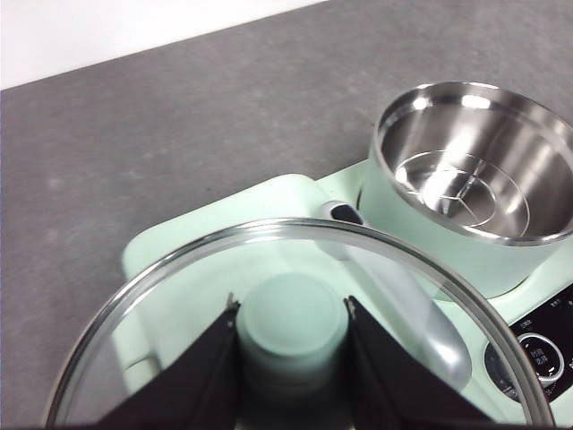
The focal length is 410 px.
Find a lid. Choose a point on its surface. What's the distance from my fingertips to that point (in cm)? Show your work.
Where the fingertips would meet: at (293, 297), depth ≈ 13.3 cm
Lid: at (335, 304), depth ≈ 10.9 cm
Ahead = object depth - fingertip depth = 10.9 - 13.3 = -2.4 cm
Right of the fingertips ≈ 1.1 cm
Down from the fingertips ≈ -0.3 cm
Total distance = √(ahead² + right² + down²) = √((-2.4)² + 1.1² + (-0.3)²) = 2.7 cm
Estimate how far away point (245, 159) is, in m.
0.472
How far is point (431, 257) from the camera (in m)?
0.176
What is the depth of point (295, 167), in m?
0.467
